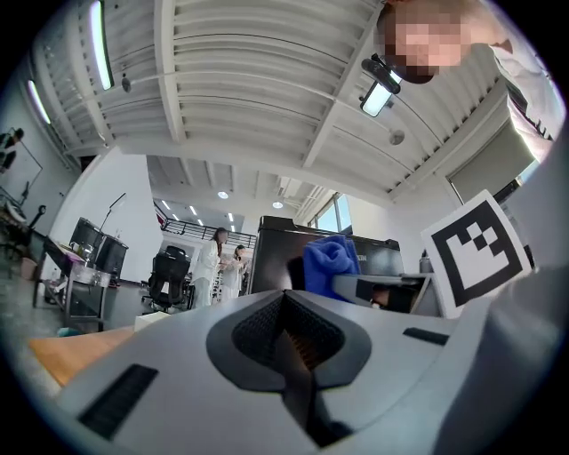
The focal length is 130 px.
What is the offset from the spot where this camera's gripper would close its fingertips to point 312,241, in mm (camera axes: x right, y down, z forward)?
(48, -20, 150)

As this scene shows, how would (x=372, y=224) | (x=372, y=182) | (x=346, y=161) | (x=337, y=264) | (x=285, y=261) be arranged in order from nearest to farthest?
(x=337, y=264), (x=285, y=261), (x=346, y=161), (x=372, y=182), (x=372, y=224)

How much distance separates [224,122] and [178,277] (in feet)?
7.402

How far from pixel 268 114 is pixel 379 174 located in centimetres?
205.3

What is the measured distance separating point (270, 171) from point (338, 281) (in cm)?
195.2

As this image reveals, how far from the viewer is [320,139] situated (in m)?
1.445

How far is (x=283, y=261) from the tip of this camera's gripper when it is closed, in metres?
0.124

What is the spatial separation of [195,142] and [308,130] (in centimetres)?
162.6

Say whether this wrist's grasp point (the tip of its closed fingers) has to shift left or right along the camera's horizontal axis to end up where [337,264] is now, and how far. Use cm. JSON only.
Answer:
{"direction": "right", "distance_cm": 5.9}

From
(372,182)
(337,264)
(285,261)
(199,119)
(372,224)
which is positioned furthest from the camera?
(372,224)

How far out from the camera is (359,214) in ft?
10.537

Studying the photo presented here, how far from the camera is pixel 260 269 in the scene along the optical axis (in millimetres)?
220

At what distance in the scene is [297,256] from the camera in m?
0.241

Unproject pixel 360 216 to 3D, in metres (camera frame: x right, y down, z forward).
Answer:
(1.965, -0.211, 3.173)

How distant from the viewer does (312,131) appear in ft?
5.084

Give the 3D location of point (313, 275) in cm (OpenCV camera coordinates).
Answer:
(4.0, 6.9, 17.4)

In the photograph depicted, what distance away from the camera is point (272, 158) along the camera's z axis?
1799mm

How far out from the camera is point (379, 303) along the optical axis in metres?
0.096

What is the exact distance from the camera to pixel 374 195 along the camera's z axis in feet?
7.101

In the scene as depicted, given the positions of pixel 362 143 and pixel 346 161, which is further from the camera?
pixel 346 161

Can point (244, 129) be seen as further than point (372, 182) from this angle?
No

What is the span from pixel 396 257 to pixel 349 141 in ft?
6.264

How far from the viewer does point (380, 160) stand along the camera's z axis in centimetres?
176.4

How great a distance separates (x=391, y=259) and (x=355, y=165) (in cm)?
216.3

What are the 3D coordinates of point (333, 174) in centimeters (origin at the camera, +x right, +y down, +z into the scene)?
(79.7, -80.3, 200.3)

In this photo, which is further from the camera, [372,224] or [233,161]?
[372,224]

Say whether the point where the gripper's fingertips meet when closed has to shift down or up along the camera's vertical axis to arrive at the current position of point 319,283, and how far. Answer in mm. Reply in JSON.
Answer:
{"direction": "down", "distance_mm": 26}
